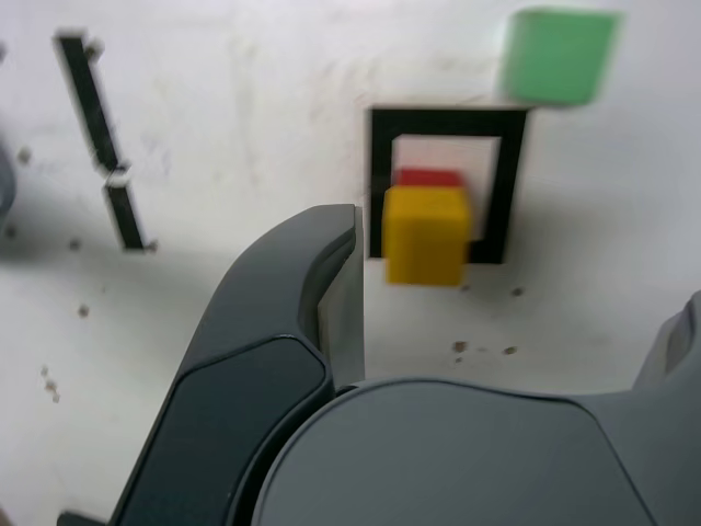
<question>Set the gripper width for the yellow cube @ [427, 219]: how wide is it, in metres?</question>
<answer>0.043 m.</answer>
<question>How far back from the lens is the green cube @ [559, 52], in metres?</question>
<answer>0.202 m.</answer>
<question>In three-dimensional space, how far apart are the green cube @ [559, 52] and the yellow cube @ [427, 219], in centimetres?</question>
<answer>10.1 cm.</answer>
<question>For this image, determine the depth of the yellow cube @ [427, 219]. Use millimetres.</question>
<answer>212 mm.</answer>
